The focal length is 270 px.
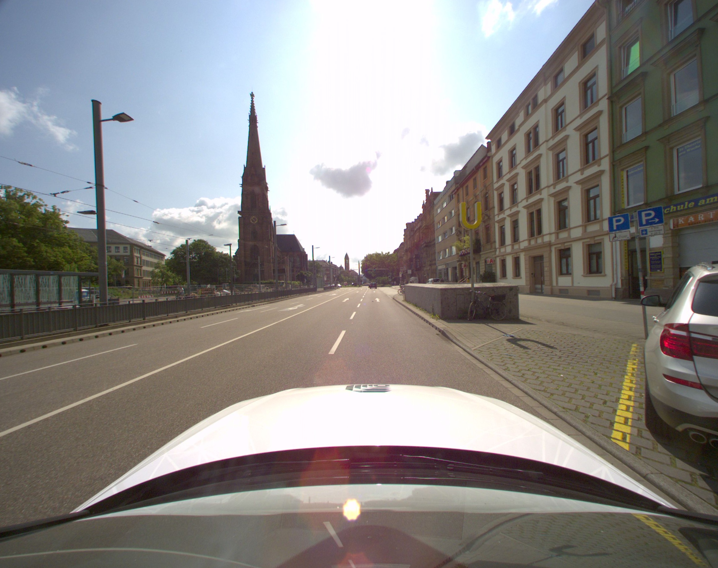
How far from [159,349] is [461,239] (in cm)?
3912

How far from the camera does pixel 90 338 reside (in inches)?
374

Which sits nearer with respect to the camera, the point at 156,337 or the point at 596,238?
the point at 156,337

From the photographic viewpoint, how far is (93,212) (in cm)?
1080

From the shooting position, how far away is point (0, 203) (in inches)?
1772

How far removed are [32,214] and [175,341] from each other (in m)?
72.5

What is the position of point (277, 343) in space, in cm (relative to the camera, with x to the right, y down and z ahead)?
(-223, 156, 694)

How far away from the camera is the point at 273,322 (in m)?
11.2

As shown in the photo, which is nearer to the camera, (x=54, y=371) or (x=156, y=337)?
(x=54, y=371)

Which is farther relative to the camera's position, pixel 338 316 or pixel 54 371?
pixel 338 316

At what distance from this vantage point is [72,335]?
932 centimetres

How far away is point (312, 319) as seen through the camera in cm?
1172

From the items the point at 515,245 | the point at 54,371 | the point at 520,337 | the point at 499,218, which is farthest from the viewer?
the point at 499,218

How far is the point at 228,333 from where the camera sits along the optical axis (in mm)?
9050

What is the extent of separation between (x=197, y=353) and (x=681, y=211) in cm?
1914

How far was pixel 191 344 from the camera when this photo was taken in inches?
286

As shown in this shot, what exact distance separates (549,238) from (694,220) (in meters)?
9.29

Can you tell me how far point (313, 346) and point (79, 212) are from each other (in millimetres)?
11551

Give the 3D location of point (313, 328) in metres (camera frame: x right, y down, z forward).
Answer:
(-1.76, 1.58, 9.34)

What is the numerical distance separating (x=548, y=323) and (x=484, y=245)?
24624mm

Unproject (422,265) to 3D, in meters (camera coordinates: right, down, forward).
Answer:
(15.66, -4.45, 71.74)

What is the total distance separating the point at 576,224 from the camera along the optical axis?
1801cm

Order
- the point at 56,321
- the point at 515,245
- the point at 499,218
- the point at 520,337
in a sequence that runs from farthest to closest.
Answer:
the point at 499,218
the point at 515,245
the point at 56,321
the point at 520,337
